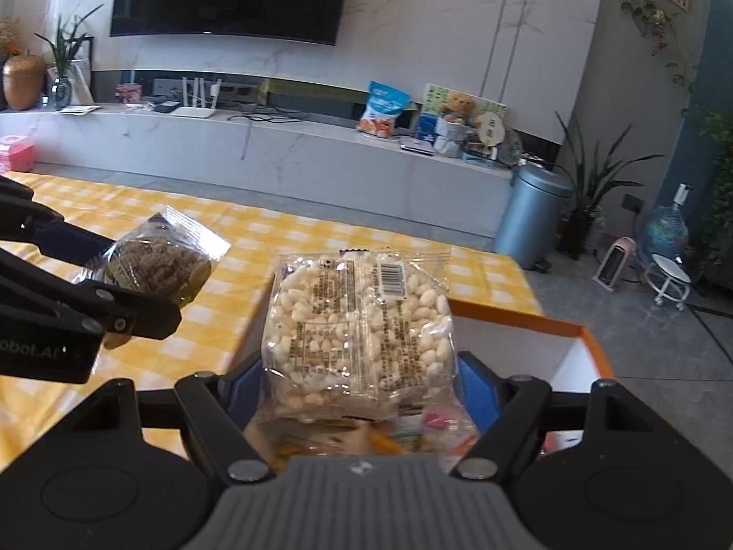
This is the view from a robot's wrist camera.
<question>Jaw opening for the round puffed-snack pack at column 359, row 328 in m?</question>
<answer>0.06</answer>
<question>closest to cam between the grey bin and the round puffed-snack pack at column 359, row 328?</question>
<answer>round puffed-snack pack</answer>
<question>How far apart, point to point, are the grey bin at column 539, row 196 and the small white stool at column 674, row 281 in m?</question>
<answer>1.00</answer>
